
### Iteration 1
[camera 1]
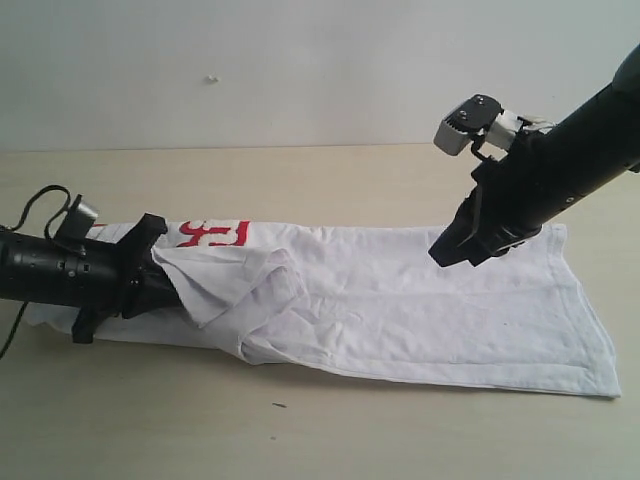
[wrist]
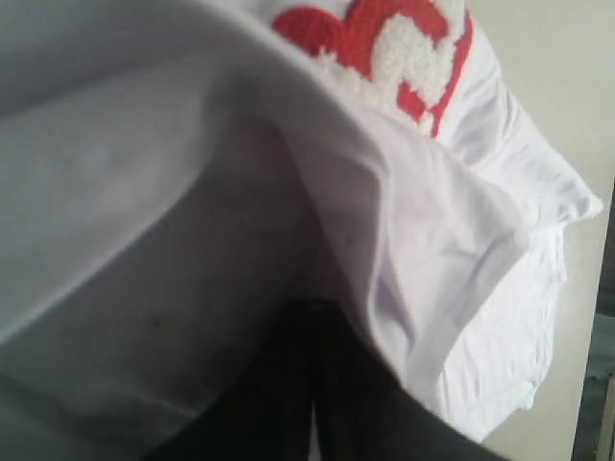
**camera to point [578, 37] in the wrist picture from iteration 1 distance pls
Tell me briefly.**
About 19.8 in from the camera.

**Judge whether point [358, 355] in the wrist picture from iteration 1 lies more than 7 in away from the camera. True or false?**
false


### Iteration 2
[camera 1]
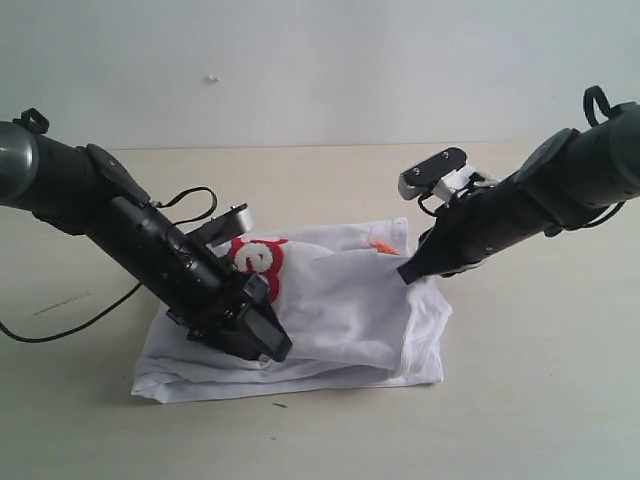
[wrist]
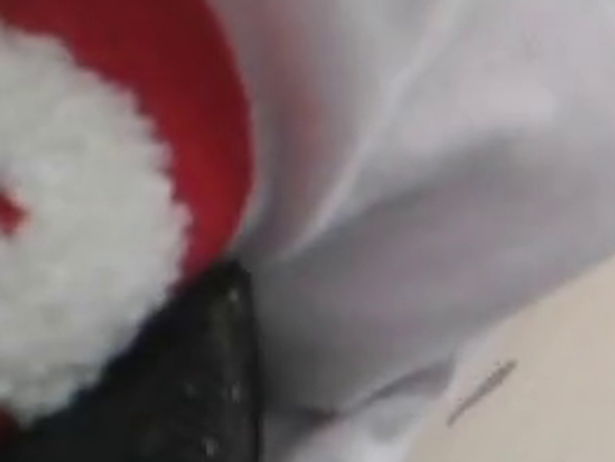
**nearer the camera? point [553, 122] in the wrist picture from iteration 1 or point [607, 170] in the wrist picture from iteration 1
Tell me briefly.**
point [553, 122] in the wrist picture from iteration 1

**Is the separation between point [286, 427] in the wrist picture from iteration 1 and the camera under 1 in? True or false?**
false

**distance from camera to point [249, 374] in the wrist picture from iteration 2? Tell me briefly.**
Around 4.7 in.

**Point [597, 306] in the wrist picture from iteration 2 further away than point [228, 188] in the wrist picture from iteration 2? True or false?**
true

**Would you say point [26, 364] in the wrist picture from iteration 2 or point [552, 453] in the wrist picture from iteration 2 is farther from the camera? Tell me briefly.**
Point [552, 453] in the wrist picture from iteration 2.

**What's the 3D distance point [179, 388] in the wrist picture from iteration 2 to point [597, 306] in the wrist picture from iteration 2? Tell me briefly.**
Just about 3.9 in.

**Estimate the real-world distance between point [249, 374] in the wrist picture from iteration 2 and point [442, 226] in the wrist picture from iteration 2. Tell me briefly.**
Approximately 1.1 in.

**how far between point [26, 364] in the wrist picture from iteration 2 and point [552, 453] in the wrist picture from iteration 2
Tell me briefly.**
About 4.3 in, straight-line.

